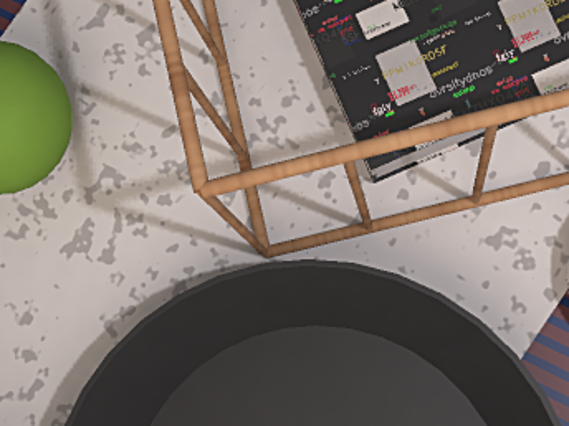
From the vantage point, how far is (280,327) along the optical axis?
0.511m

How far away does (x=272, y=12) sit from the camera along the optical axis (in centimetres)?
54.7

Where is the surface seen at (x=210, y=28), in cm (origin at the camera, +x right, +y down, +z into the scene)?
(-3.8, -9.5, 54.3)

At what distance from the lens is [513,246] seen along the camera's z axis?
50.8 centimetres

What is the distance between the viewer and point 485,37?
499 millimetres

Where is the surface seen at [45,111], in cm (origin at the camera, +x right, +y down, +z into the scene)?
(-11.3, -4.8, 49.7)

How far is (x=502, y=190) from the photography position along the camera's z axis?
50.7cm

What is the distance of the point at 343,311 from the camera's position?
0.497 m

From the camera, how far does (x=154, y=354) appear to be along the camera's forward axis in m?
0.492

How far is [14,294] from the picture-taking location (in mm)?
538

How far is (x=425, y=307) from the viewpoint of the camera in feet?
1.549
